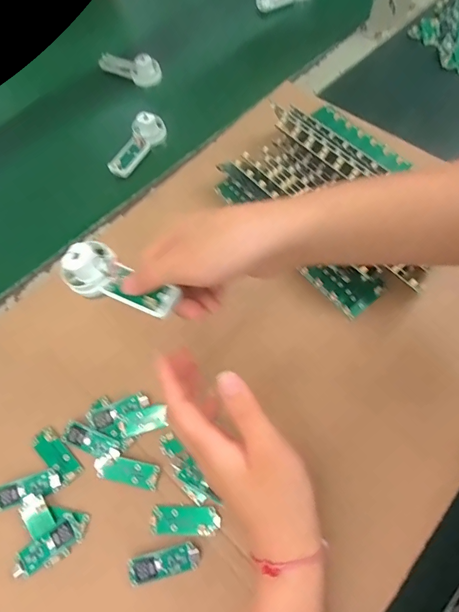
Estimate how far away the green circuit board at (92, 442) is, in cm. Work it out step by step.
Endpoints: (65, 428), (120, 455)
Actual span ≈ 5.1 cm
Span in pixels = √((120 − 65)² + (455 − 428)²) = 61 px
Focal length ≈ 390 px
Distance = focal length × actual span ÷ span in pixels = 390 × 5.1 ÷ 61 = 32.6 cm
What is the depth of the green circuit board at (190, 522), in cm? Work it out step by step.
Endpoints: (151, 521), (221, 521)
Actual span ≈ 5.3 cm
Span in pixels = 221 − 151 = 70 px
Distance = focal length × actual span ÷ span in pixels = 390 × 5.3 ÷ 70 = 29.5 cm
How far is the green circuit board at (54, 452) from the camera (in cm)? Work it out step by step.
Endpoints: (38, 433), (75, 477)
Actual span ≈ 4.7 cm
Span in pixels = √((75 − 38)² + (477 − 433)²) = 57 px
Distance = focal length × actual span ÷ span in pixels = 390 × 4.7 ÷ 57 = 32.2 cm
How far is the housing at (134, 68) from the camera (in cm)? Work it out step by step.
Endpoints: (102, 54), (161, 80)
Actual span ≈ 9.1 cm
Span in pixels = √((161 − 102)² + (80 − 54)²) = 64 px
Distance = focal length × actual span ÷ span in pixels = 390 × 9.1 ÷ 64 = 55.5 cm
